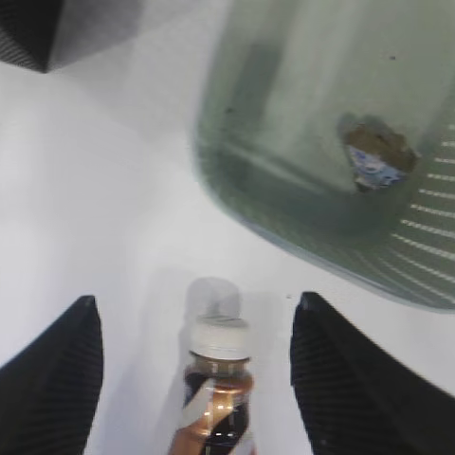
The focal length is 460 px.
Question: In 3D, how far are the fingertips from the bottle? Tell me briefly.
Answer: From the end effector fingertips to the bottle it is 0.139 meters.

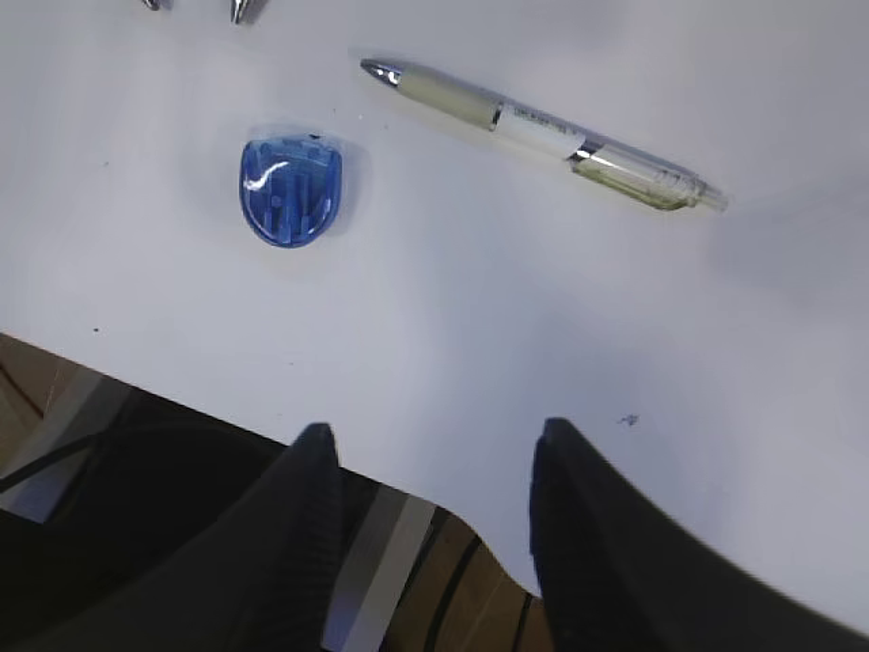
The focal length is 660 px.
Question: In 3D, how far are the fingertips from the blue translucent pencil sharpener? Tell me briefly.
Answer: From the end effector fingertips to the blue translucent pencil sharpener it is 0.160 meters.

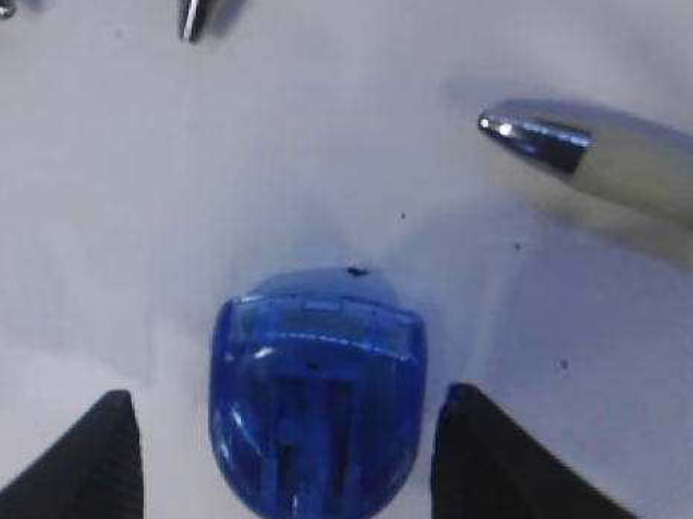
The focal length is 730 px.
Question: In 3D, how far are the fingertips from the blue translucent pencil sharpener? Tell me briefly.
Answer: From the end effector fingertips to the blue translucent pencil sharpener it is 0.007 meters.

